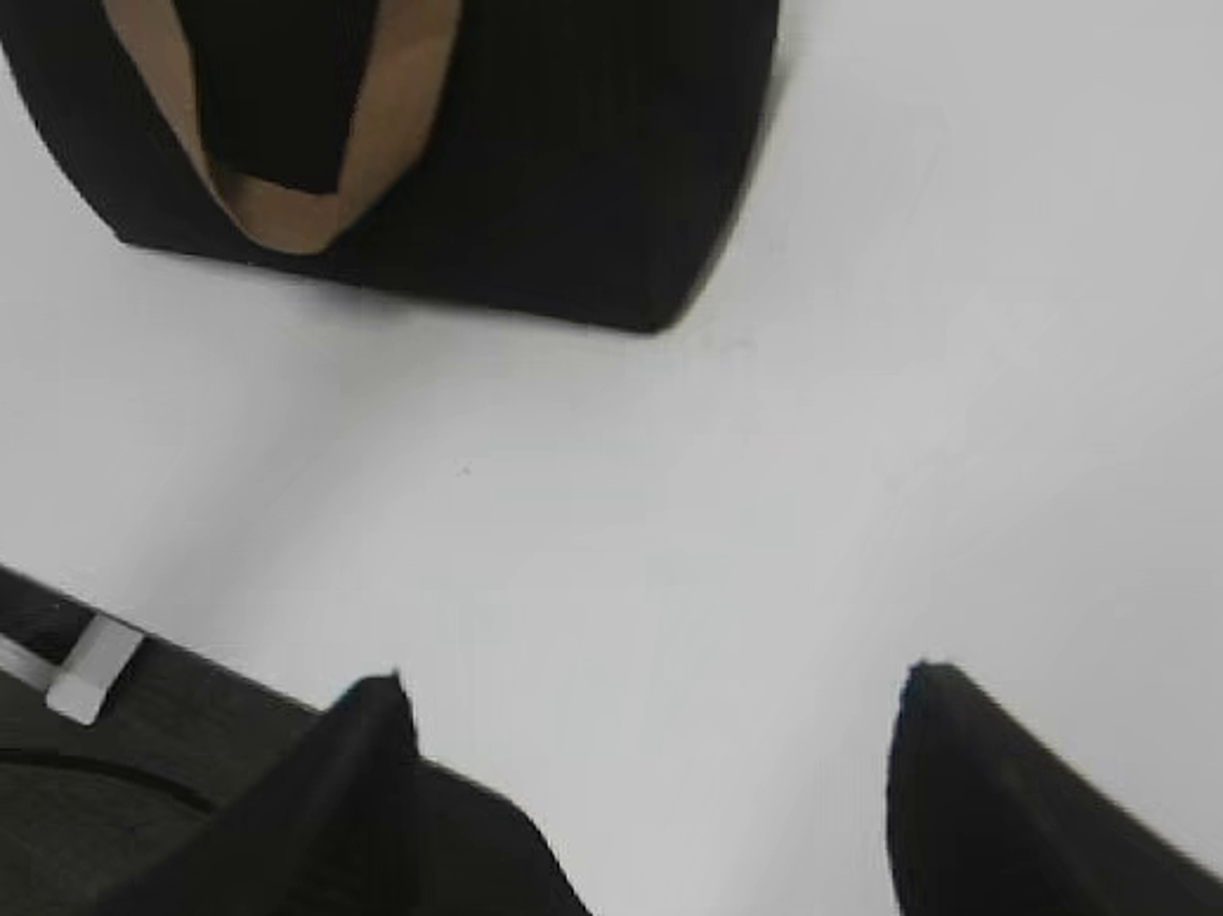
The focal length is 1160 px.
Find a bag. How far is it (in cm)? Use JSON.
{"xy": [499, 166], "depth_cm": 38.5}
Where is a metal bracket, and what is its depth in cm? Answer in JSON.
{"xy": [74, 674], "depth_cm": 132.4}
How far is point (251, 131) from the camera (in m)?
0.404
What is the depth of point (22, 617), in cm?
135.5
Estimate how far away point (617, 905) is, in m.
0.344
